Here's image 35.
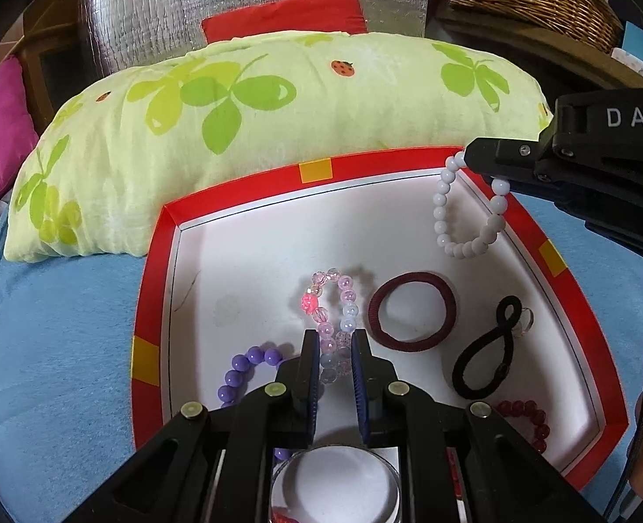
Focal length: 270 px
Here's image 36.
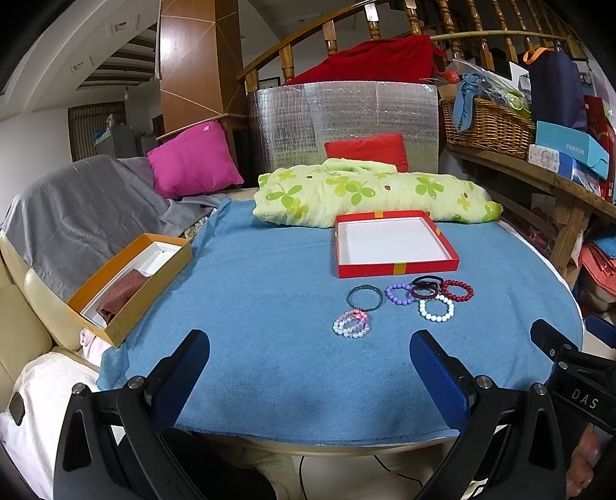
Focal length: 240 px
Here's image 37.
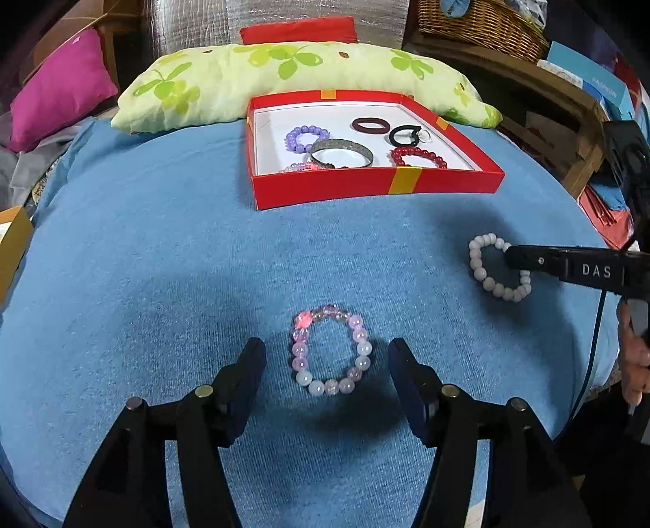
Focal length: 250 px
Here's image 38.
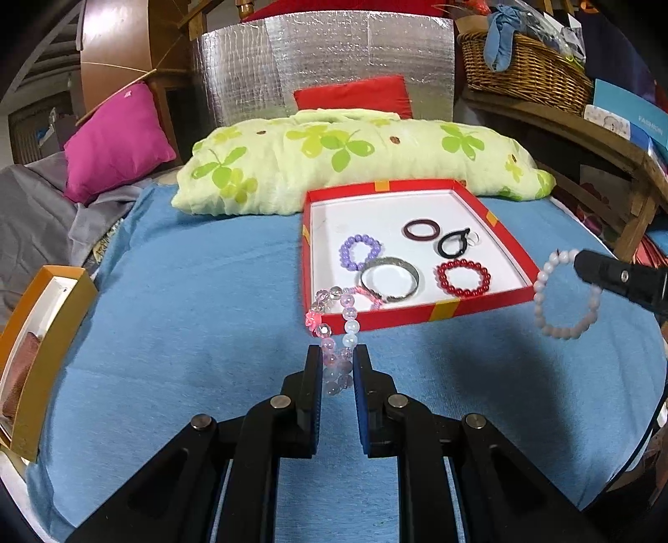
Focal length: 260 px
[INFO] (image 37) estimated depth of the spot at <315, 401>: 112 mm
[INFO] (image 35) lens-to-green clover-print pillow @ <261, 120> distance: 173 mm
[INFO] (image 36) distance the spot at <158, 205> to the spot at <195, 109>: 570 mm
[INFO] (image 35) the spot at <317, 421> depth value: 115 mm
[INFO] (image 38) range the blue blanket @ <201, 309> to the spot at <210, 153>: 320 mm
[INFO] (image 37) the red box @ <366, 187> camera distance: 192 mm
